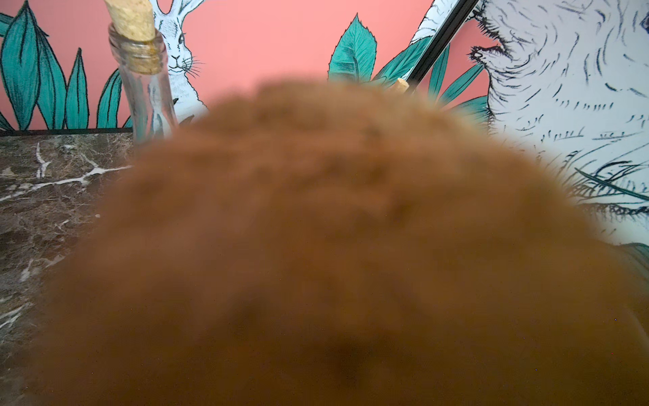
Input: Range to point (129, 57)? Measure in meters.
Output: 0.136 m.
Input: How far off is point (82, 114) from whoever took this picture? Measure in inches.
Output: I'd estimate 16.9 in.
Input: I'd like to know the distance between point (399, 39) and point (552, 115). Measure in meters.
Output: Best guess: 0.393 m.
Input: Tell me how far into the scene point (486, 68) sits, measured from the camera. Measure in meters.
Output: Its depth is about 0.584 m.
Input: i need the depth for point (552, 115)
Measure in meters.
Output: The camera is 0.496 m from point (552, 115).
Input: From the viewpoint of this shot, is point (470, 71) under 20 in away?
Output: No.
